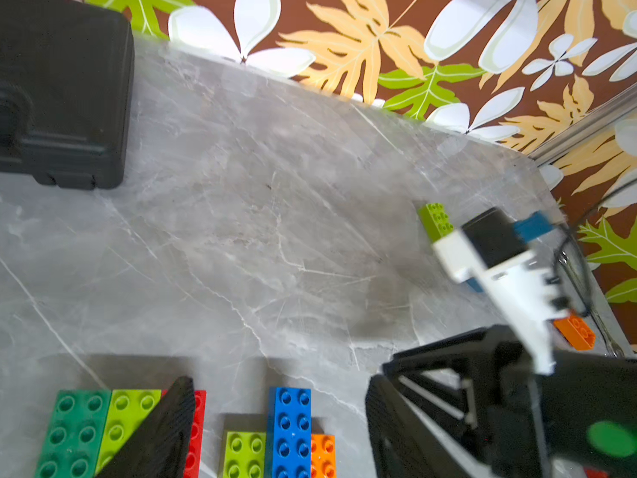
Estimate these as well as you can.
[request] How does the arm need to move the fingertips, in the gripper frame, to reach the lime-green plastic brick near (x=243, y=467)?
(A) right: 2.8 centimeters; down: 16.4 centimeters; forward: 5.8 centimeters (B) right: 2.8 centimeters; up: 16.4 centimeters; forward: 5.8 centimeters (C) left: 2.8 centimeters; up: 16.4 centimeters; forward: 5.8 centimeters (D) left: 2.8 centimeters; down: 16.4 centimeters; forward: 5.8 centimeters
[reply] (D) left: 2.8 centimeters; down: 16.4 centimeters; forward: 5.8 centimeters
[request] Estimate depth: the blue studded plastic brick near (x=286, y=446).
(A) 10.5 centimeters (B) 21.9 centimeters
[reply] (B) 21.9 centimeters
[request] Sideways and up-down adjustment to point the claw at the blue studded plastic brick near (x=286, y=446)?
(A) right: 0.5 centimeters; down: 14.8 centimeters (B) right: 0.5 centimeters; up: 14.8 centimeters
[reply] (A) right: 0.5 centimeters; down: 14.8 centimeters
